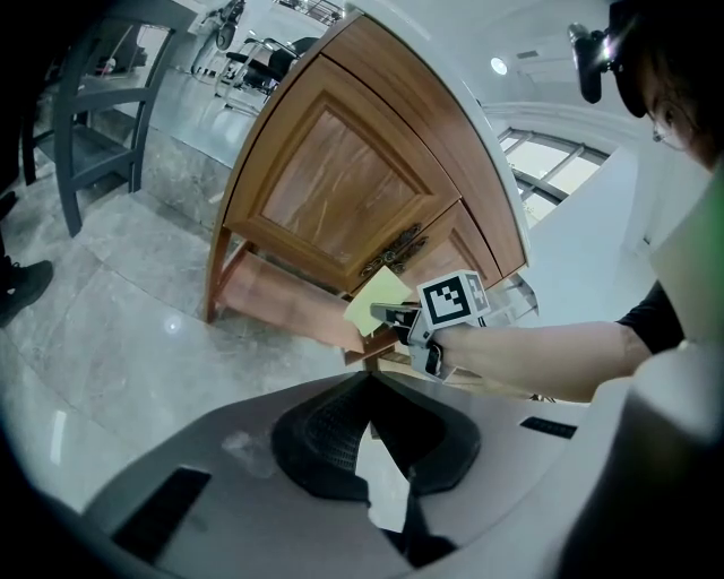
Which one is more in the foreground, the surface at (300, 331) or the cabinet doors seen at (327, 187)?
cabinet doors seen at (327, 187)
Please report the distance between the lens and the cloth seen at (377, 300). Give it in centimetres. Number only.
33.2
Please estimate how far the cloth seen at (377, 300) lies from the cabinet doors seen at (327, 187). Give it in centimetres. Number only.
21.5
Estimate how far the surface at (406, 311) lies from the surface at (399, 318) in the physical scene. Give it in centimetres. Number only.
1.9
